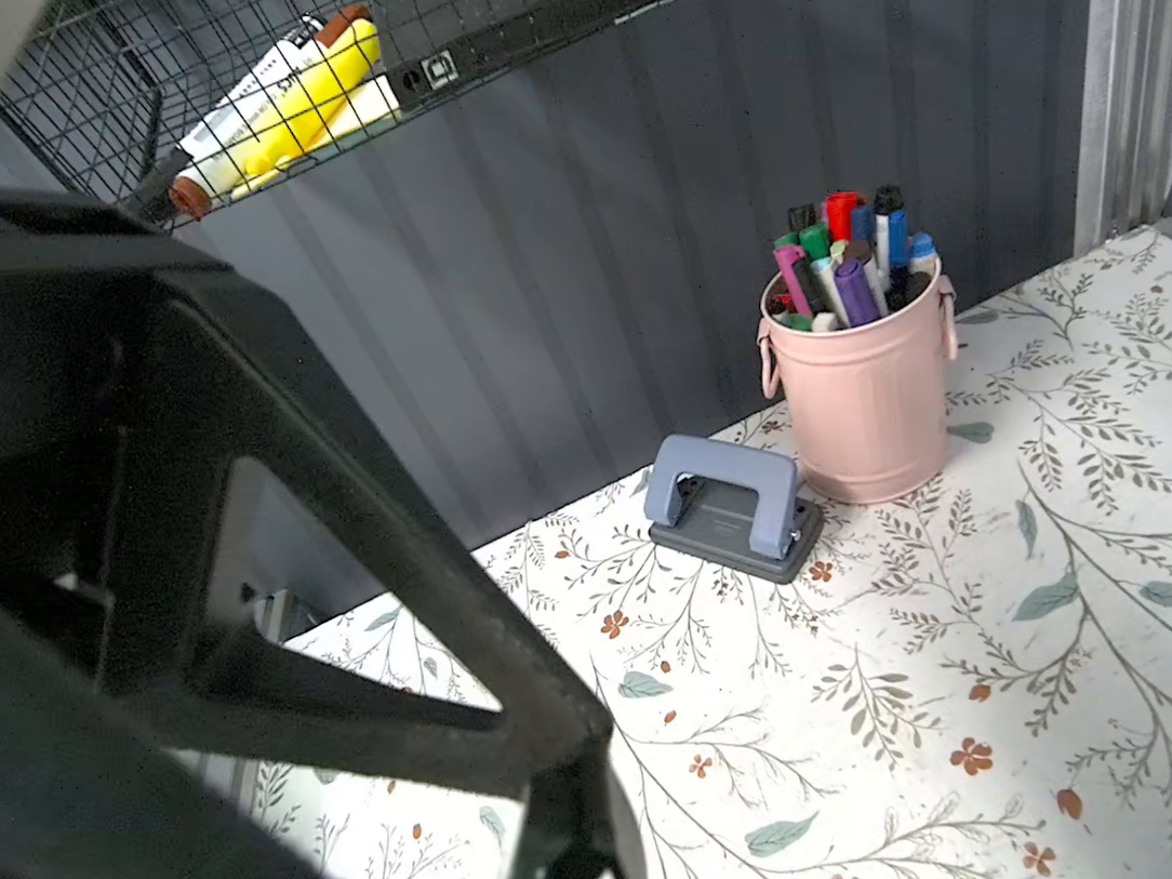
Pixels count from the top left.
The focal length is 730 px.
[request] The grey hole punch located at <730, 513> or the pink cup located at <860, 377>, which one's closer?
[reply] The pink cup
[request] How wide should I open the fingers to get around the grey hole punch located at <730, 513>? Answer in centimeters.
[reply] 6.7 centimeters
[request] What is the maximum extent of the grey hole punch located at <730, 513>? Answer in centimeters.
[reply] 11.0 centimeters
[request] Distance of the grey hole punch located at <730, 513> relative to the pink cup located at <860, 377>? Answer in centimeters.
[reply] 11.3 centimeters
